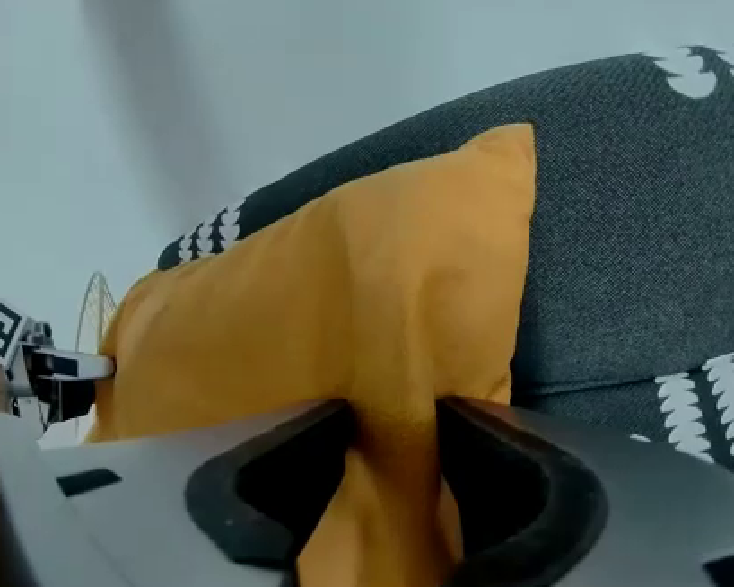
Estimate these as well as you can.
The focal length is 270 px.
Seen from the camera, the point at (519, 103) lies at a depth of 14.6 cm.
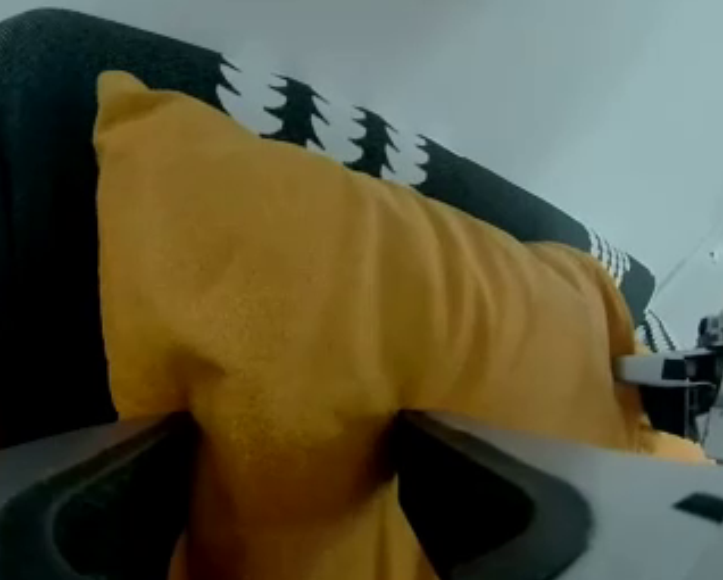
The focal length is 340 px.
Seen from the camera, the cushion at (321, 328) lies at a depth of 9.5 cm.
